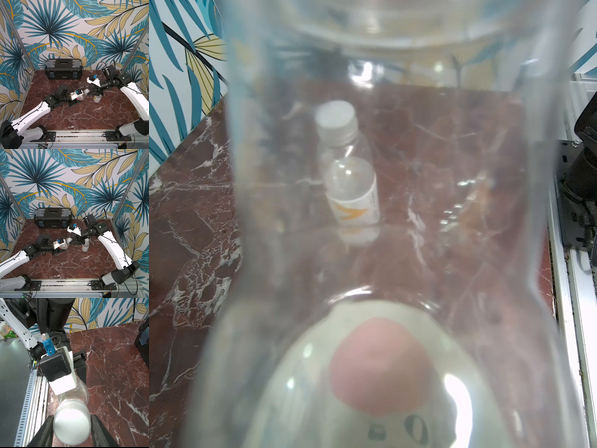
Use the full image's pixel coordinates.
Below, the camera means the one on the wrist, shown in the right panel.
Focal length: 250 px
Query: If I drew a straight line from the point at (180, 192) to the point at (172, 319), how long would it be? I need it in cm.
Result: About 23 centimeters, straight-line.
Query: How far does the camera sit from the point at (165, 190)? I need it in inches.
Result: Maybe 19 inches.
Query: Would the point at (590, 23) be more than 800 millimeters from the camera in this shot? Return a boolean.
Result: False
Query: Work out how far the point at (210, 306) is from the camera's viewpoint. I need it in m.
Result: I'd estimate 0.35 meters.
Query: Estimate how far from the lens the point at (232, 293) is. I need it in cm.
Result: Its depth is about 35 centimeters.
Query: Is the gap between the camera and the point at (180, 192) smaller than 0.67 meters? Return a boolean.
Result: True
